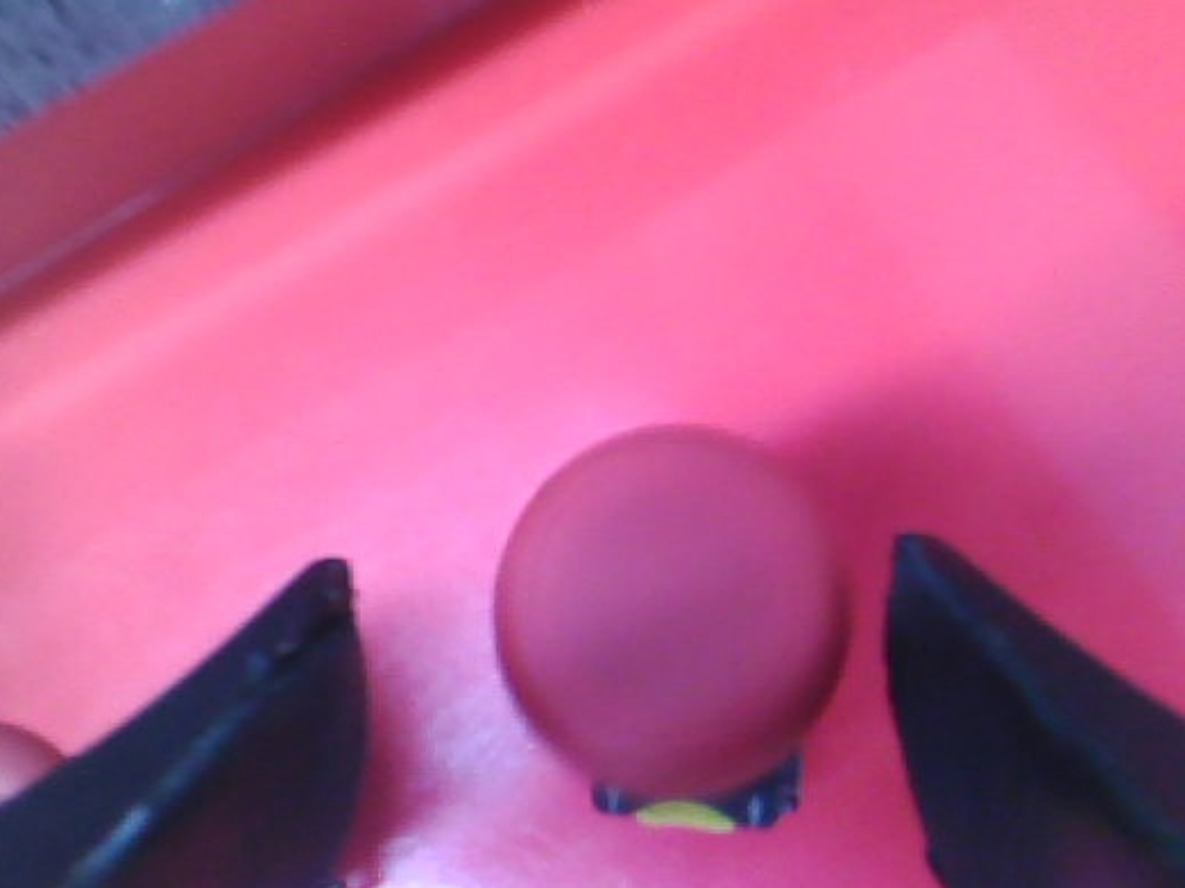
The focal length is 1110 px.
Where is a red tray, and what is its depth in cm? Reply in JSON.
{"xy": [846, 195], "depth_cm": 21.5}
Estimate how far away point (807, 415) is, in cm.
20.2
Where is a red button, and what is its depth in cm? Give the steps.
Pixel: (671, 605)
Opposite edges: (497, 583), (843, 665)
Size in the image = sqrt((843 - 497)^2 + (665 - 583)^2) = 356 px
True size ≈ 3.9 cm
Distance = focal length * true size / size in the image = 1110 * 3.9 / 356 = 12.2 cm
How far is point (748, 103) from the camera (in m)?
0.225
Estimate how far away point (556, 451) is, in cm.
20.7
